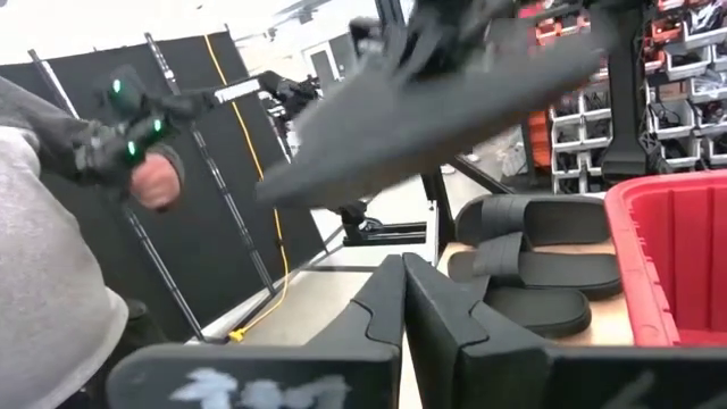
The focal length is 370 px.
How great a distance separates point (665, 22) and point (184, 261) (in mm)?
2789

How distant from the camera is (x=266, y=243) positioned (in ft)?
8.43

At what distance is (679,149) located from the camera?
1880mm

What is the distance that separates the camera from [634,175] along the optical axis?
606mm

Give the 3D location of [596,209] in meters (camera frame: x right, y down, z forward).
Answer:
(0.400, 0.006, 0.626)

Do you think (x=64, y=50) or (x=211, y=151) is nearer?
(x=64, y=50)

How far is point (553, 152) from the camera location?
2187 millimetres

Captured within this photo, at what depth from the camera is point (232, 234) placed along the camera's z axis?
7.883 feet

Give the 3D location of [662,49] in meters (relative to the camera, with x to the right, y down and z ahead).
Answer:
(1.412, -0.743, 1.718)

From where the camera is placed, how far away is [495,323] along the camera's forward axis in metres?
0.06

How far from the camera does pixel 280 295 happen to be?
2485mm

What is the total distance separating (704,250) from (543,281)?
0.677 ft

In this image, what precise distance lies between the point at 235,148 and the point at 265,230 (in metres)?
0.59

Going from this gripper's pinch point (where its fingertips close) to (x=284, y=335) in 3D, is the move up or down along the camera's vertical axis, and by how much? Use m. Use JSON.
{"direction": "down", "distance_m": 0.703}

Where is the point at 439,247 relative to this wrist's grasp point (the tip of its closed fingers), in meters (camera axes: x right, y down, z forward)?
(0.151, 0.070, 0.686)

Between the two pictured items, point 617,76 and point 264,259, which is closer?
point 617,76

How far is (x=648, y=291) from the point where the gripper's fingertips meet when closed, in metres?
0.24

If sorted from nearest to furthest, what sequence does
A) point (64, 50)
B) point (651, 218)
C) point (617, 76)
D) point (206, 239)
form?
1. point (651, 218)
2. point (617, 76)
3. point (64, 50)
4. point (206, 239)

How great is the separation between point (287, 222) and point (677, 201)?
2.49 metres

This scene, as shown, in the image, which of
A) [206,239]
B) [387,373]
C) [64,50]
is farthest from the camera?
[206,239]

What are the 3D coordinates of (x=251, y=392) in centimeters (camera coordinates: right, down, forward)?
(-1.1, 1.8, 3.5)

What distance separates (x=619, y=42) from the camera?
21.63 inches

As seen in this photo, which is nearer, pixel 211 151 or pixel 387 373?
pixel 387 373

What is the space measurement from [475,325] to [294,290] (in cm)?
253.6

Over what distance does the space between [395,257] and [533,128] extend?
2645 mm

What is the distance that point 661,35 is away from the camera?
1700 mm

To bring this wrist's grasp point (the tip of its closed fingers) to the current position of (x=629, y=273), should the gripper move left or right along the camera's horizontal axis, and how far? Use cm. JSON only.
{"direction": "right", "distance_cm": 19.2}
